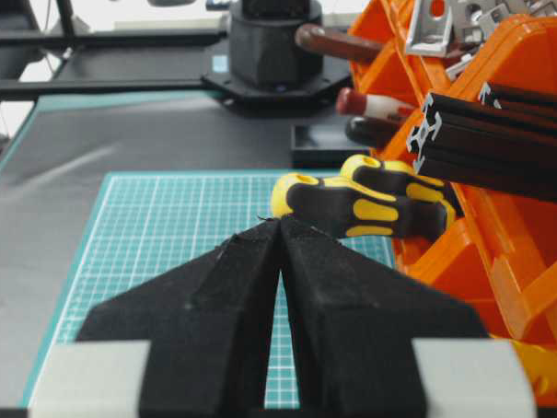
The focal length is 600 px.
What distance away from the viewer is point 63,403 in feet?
0.205

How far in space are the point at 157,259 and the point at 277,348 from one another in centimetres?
14.7

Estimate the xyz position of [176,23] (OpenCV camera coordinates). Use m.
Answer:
(-0.179, -0.326, 1.051)

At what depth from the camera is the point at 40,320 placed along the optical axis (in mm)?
479

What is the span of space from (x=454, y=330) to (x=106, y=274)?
0.475 m

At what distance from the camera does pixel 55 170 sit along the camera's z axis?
2.067ft

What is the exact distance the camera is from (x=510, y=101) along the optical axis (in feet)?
0.655

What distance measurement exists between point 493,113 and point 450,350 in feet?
0.439

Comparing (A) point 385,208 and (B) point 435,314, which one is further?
(A) point 385,208

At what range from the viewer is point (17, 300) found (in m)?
0.496

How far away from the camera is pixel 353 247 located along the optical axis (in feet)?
1.774

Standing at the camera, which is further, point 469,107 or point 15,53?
point 15,53

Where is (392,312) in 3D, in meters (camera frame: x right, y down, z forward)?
(0.014, 0.013, 0.075)

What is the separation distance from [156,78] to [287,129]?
22.2 cm

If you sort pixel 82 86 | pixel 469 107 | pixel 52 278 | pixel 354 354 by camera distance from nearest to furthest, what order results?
pixel 354 354
pixel 469 107
pixel 52 278
pixel 82 86

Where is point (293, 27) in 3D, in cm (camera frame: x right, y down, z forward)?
(1.7, -20.8, 68.7)

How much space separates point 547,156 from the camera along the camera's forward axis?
0.182 m

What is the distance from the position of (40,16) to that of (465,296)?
1461 mm

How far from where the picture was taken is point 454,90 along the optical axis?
0.750 ft

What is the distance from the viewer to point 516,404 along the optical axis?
0.204 feet

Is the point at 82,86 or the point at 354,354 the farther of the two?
the point at 82,86

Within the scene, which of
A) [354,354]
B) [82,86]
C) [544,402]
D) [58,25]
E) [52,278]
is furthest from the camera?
[58,25]
